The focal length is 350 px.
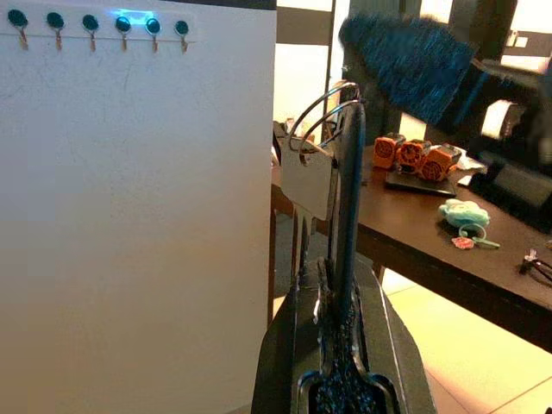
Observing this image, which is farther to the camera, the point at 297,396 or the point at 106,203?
the point at 106,203

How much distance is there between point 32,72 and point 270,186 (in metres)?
0.430

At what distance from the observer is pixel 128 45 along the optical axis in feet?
1.696

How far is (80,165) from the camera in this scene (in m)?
0.549

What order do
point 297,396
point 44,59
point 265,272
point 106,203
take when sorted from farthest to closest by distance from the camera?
1. point 265,272
2. point 106,203
3. point 44,59
4. point 297,396

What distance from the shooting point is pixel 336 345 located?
7.1 cm

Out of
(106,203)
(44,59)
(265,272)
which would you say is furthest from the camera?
(265,272)

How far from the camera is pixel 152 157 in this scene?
0.597 meters

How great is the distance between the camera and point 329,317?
3.03 inches

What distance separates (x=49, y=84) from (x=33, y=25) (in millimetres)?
74

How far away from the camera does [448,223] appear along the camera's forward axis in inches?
27.54

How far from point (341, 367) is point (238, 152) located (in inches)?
24.56

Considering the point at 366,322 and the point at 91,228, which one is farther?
the point at 91,228

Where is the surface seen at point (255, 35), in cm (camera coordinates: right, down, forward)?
(-5.0, -29.3, 60.1)

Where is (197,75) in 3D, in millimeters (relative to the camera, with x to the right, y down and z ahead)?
(-144, -218, 580)

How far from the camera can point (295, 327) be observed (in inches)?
2.95

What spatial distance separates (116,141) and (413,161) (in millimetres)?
685

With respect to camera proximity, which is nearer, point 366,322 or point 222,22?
point 366,322

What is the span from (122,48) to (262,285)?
0.553m

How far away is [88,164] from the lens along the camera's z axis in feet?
1.818

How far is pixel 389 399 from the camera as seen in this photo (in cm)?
6.3

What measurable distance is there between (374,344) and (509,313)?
555mm

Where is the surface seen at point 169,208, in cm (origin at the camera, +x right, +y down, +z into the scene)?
(-21.2, 0.3, 64.6)
